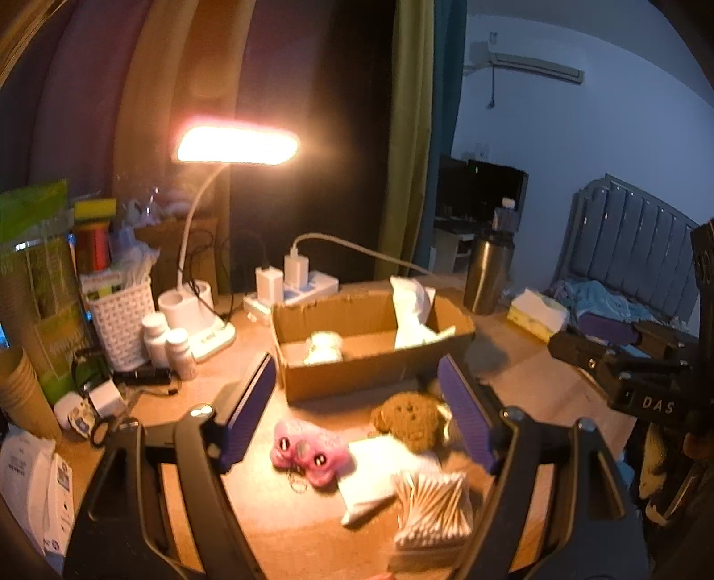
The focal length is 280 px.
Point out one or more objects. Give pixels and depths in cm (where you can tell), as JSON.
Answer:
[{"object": "white basket", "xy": [118, 312]}, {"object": "white folded cloth", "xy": [379, 473], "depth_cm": 21.3}, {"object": "brown plush toy", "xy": [408, 421], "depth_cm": 24.8}, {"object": "lit desk lamp", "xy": [235, 145], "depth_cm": 21.1}, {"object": "pink plush", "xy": [309, 450], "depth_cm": 21.1}, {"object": "power strip", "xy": [310, 287], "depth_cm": 51.6}]

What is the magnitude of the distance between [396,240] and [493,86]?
1.80 meters

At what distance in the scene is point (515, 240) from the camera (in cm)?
187.1

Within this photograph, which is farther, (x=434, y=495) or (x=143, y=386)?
(x=143, y=386)

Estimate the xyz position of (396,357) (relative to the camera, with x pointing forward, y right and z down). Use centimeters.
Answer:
(30.5, 4.7, 7.9)

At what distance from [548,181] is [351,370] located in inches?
84.55

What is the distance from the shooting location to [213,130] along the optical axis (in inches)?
6.83

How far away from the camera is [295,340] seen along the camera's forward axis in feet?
1.27

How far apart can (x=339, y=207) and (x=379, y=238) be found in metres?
0.20

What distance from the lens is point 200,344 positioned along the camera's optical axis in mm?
340

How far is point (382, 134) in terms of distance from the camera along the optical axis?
96.3 cm

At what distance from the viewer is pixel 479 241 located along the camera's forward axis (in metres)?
0.48

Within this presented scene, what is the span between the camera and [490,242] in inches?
18.02

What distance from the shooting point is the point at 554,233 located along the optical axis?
5.489 ft

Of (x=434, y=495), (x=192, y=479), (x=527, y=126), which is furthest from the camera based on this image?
(x=527, y=126)

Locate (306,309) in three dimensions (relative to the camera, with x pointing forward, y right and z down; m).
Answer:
(0.379, -0.068, 0.030)

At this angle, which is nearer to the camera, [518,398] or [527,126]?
[518,398]

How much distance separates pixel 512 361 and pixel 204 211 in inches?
24.12
